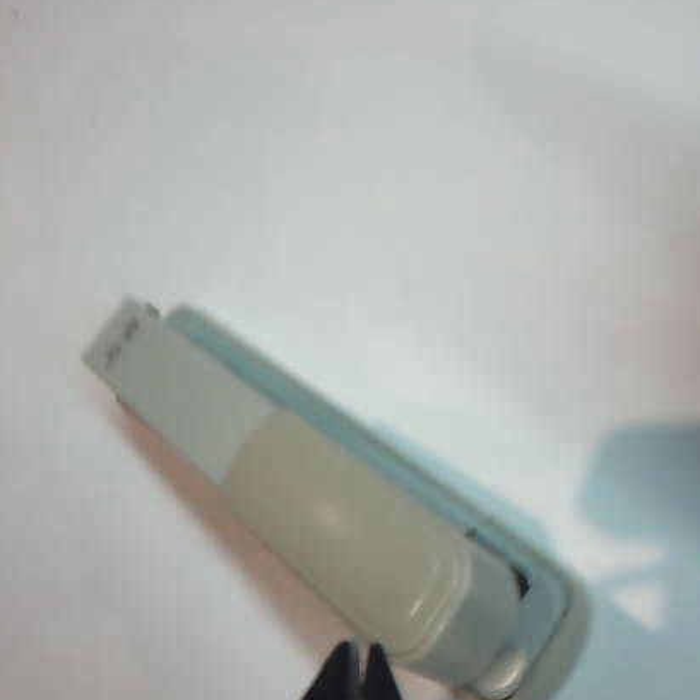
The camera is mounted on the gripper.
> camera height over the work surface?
~20.6 cm
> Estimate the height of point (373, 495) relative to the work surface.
~5.5 cm
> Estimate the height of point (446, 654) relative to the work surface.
~5.3 cm
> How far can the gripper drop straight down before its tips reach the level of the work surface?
~11.1 cm
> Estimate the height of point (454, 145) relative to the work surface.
~0.0 cm
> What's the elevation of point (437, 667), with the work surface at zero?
~5.1 cm
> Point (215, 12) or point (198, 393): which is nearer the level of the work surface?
Point (215, 12)
